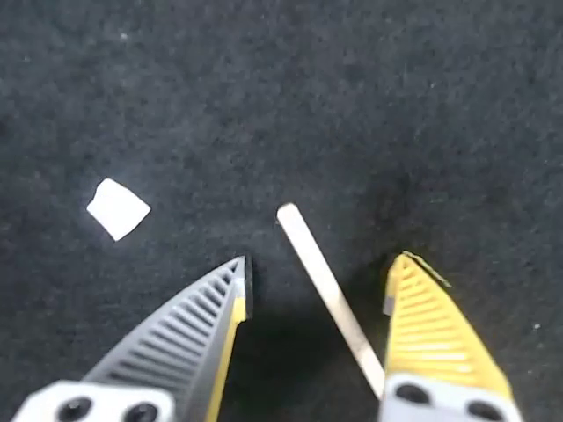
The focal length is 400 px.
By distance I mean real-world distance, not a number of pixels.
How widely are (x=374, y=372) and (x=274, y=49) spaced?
10.4cm

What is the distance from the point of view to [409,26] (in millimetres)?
102

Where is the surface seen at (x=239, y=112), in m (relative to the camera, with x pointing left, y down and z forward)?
(0.011, -0.026, 0.105)

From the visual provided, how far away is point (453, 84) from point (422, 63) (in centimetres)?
1.0

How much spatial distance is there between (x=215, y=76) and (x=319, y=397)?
0.106m

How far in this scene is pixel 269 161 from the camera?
0.109 m

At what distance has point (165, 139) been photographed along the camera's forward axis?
0.348 ft

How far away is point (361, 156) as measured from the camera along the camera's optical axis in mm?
110

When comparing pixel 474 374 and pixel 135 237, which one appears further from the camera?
pixel 135 237

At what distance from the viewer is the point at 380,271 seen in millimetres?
121

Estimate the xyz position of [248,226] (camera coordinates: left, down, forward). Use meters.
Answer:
(0.009, 0.004, 0.114)

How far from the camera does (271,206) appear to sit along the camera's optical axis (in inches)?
4.44

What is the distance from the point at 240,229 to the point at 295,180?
2.1 cm

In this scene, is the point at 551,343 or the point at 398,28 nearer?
the point at 398,28

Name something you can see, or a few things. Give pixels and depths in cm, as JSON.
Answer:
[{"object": "small white scrap", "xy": [119, 210], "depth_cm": 11.1}, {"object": "single chopstick", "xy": [327, 291], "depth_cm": 12.1}]

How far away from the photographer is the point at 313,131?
108 millimetres

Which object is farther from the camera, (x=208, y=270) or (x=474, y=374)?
(x=208, y=270)

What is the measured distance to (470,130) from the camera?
0.110 metres
